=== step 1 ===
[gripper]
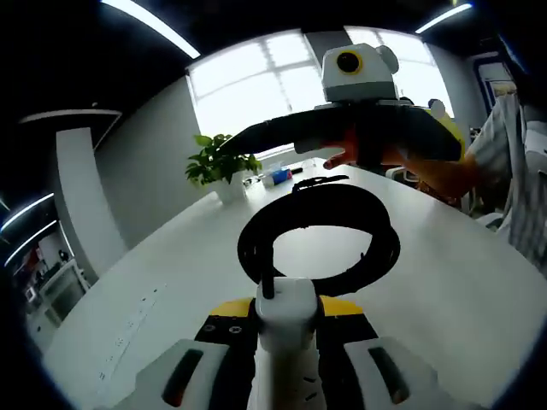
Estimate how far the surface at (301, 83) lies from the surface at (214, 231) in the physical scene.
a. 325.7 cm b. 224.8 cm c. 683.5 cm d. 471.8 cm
b
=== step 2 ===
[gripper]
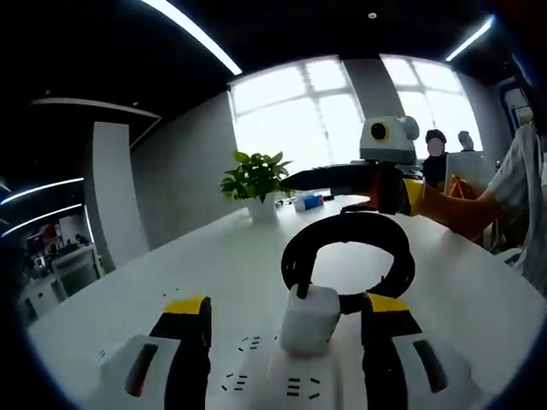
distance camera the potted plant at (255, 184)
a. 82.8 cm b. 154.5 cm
a
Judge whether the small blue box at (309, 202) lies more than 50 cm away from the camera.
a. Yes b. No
a
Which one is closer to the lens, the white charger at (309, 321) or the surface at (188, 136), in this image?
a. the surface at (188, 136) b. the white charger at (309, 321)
b
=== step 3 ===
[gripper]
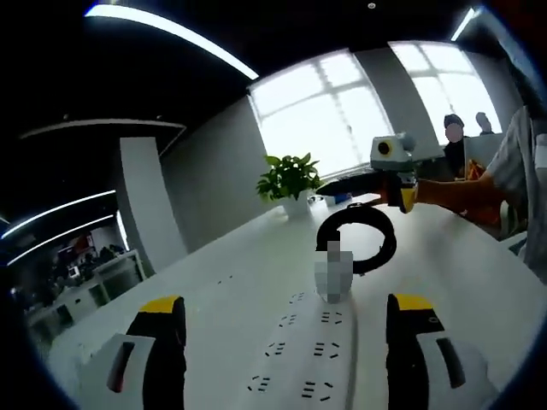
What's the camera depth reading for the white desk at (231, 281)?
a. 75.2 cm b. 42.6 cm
b
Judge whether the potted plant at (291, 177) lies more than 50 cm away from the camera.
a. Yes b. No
a
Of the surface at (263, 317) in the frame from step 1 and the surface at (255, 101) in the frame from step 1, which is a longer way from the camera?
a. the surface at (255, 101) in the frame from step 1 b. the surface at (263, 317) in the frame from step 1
a
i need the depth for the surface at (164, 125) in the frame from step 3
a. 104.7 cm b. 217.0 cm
b
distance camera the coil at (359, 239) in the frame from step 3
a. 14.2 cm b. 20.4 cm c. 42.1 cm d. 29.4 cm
c
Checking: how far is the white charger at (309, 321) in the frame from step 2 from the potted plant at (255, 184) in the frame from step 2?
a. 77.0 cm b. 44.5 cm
a
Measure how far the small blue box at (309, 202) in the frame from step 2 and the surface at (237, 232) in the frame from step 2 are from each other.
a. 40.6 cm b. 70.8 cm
a
